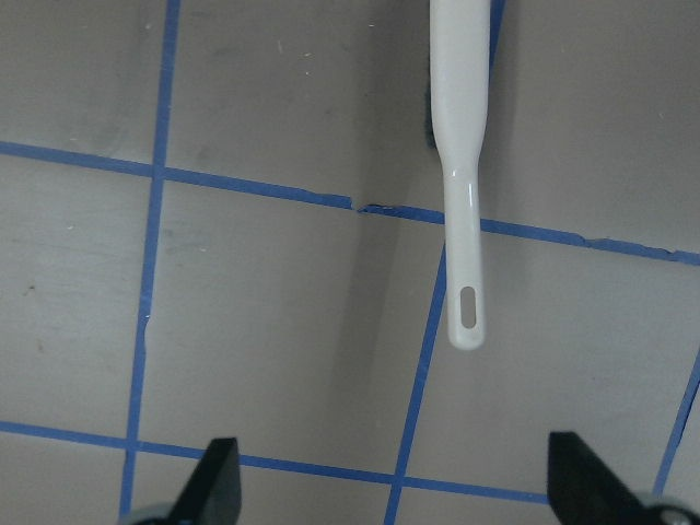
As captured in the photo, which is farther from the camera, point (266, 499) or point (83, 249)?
point (266, 499)

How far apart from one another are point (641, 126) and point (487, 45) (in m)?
0.154

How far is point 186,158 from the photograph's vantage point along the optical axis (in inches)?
15.53

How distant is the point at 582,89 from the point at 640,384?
0.843 feet

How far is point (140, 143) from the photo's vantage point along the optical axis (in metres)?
0.392

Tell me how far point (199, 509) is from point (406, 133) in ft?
1.089

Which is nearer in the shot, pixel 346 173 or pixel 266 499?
pixel 346 173

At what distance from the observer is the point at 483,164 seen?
15.75 inches

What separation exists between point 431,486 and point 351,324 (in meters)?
0.172

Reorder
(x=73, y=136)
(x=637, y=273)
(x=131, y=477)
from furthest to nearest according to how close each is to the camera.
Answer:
(x=131, y=477)
(x=637, y=273)
(x=73, y=136)

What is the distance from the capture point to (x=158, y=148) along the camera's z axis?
392mm

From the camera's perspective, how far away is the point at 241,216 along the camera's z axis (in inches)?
15.94

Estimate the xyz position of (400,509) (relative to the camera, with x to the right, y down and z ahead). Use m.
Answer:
(0.045, 0.225, 0.466)

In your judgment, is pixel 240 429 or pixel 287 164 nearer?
pixel 287 164

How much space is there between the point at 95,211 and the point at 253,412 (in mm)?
211

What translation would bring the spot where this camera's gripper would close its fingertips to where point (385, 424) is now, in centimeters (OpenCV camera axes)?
(1.8, 8.4, 28.6)

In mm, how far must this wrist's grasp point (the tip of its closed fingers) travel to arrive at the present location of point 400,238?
265

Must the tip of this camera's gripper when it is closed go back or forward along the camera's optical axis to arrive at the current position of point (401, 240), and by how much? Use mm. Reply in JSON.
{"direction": "forward", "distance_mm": 251}

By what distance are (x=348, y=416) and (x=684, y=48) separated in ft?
1.302

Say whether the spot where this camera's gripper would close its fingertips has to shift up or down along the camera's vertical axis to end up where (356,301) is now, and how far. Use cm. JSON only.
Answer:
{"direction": "up", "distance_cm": 2.7}

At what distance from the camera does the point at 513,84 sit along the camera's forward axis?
0.388 meters

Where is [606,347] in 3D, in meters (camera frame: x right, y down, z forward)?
(0.219, 0.071, 0.435)

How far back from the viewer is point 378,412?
444 millimetres

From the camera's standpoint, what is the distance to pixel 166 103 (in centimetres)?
38.6

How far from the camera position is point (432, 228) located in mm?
410

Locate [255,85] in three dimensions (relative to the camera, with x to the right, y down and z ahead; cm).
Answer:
(-7.3, -13.5, 38.4)

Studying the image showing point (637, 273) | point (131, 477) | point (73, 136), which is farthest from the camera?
point (131, 477)
